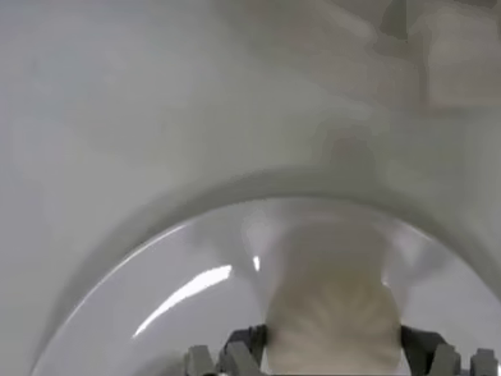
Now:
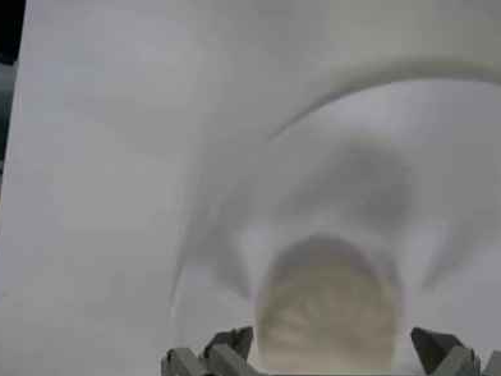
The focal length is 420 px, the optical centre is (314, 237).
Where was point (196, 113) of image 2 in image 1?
[40, 234]
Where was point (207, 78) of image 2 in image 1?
[50, 198]
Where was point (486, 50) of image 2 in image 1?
[335, 152]
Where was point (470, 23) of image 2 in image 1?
[318, 126]
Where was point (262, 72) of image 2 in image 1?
[108, 188]
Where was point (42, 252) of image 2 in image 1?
out of view
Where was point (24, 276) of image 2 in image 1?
out of view
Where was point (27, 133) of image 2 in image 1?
out of view
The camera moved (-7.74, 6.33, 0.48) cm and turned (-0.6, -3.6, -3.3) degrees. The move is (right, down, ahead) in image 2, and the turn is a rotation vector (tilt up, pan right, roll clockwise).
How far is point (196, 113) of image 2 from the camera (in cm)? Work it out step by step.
In image 1: (40, 234)
Lens distortion: small
Without the rotation = (40, 234) rotated by (0.6, 3.6, 3.3) degrees = (77, 215)
Shift in x = 77 - 196 = -119 px
Pixels from centre = 77 - 314 = -237 px
Depth = (focal length * move right - pixels from centre * move ahead) / shift = (420 * (-7.74) - (-237) * 0.48) / (-119) = (-3250.8 - (-113.76)) / (-119) = -3137.04 / (-119) = 26.4 cm
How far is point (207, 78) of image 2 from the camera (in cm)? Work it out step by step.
In image 1: (50, 198)
Lens distortion: small
Without the rotation = (50, 198) rotated by (0.6, 3.6, 3.3) degrees = (88, 181)
Shift in x = 88 - 207 = -119 px
Pixels from centre = 88 - 314 = -226 px
Depth = (focal length * move right - pixels from centre * move ahead) / shift = (420 * (-7.74) - (-226) * 0.48) / (-119) = (-3250.8 - (-108.48)) / (-119) = -3142.32 / (-119) = 26.4 cm
